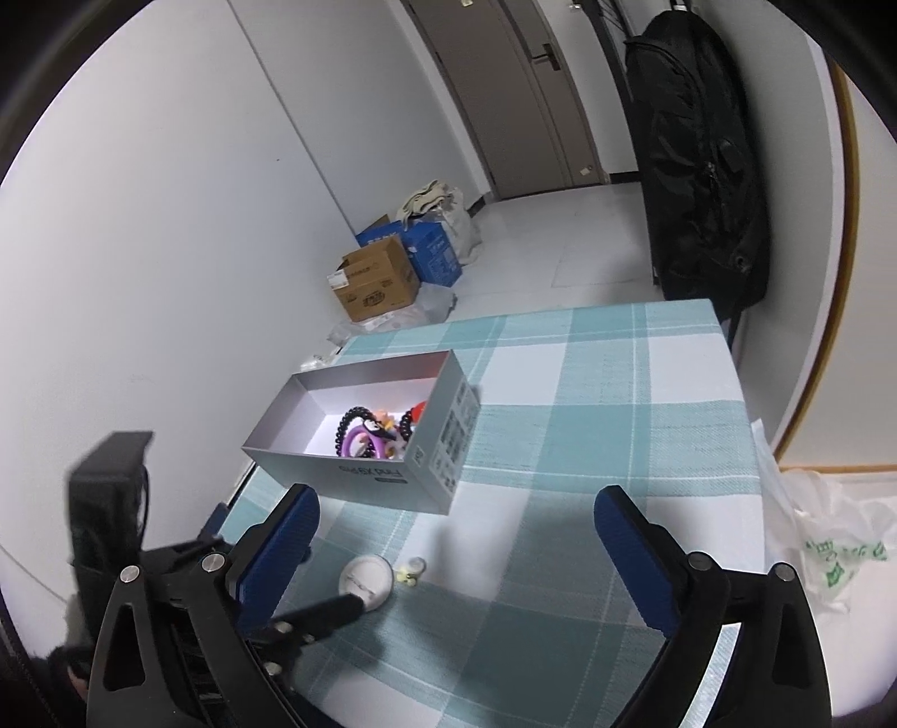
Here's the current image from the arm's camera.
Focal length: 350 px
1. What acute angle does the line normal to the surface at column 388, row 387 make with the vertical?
~86°.
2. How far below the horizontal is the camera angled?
~34°.
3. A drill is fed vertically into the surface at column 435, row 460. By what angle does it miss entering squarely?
~88°.
